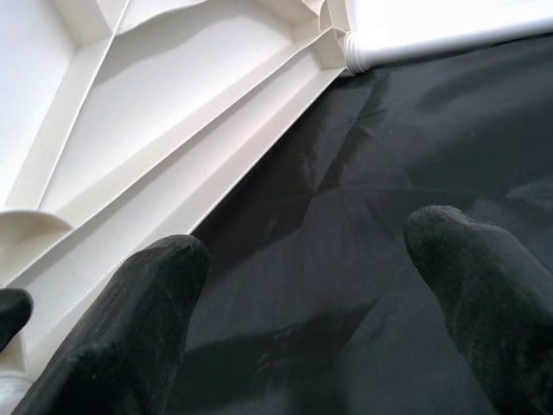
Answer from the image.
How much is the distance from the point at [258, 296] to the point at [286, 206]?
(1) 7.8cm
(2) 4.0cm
(1)
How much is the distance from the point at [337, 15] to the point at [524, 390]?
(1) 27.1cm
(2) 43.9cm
(2)
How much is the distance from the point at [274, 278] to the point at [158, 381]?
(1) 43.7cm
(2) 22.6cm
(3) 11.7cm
(3)
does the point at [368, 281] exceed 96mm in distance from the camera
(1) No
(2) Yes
(2)
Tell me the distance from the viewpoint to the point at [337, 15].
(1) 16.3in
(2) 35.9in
(1)
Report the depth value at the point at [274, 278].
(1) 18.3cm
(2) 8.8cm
(1)
